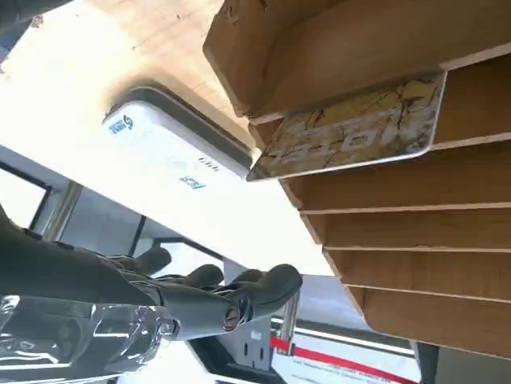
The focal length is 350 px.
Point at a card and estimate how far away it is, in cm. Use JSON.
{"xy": [351, 132], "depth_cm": 10.0}
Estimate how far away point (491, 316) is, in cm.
16.0
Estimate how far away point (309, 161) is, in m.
0.10
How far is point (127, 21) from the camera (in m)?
0.22
